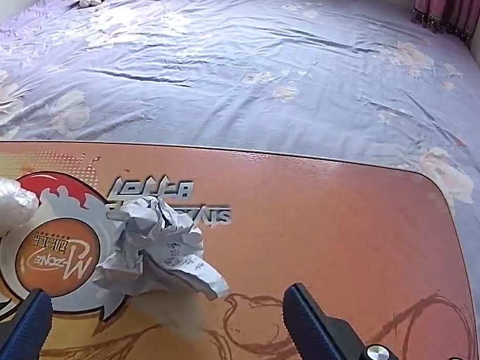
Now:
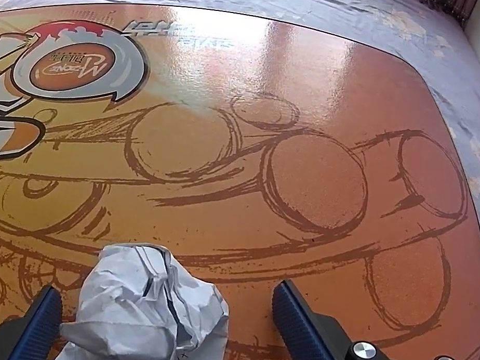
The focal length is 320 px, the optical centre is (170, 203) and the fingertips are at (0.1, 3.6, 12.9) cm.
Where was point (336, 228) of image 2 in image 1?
out of view
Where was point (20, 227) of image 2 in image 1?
out of view
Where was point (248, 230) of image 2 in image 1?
out of view
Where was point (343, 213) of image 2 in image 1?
out of view
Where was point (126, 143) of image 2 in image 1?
out of view
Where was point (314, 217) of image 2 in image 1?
out of view
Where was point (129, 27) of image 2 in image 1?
[114, 191]
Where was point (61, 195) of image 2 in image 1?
out of view
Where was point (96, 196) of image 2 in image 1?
out of view
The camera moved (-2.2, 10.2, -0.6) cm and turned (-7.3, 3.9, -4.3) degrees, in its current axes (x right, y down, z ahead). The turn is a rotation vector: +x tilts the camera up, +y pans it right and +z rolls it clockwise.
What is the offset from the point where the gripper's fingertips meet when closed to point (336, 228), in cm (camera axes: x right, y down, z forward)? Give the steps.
Same point in image 1: out of view, so can't triangulate
Depth by eye ≈ 13.5 cm
Right of the camera ≈ 7.8 cm
Down from the camera ≈ 1.2 cm
Offset = (right, down, depth) - fingertips = (7.8, 1.2, 13.5) - (0.1, 3.6, 12.9) = (7.7, -2.4, 0.6) cm
Between the fingers? no
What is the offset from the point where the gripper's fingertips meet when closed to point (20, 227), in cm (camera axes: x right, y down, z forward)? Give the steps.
Same point in image 1: out of view, so can't triangulate
Depth by eye ≈ 14.0 cm
Right of the camera ≈ -7.1 cm
Down from the camera ≈ 1.1 cm
Offset = (right, down, depth) - fingertips = (-7.1, 1.1, 14.0) - (0.1, 3.6, 12.9) = (-7.2, -2.5, 1.1) cm
Between the fingers? no
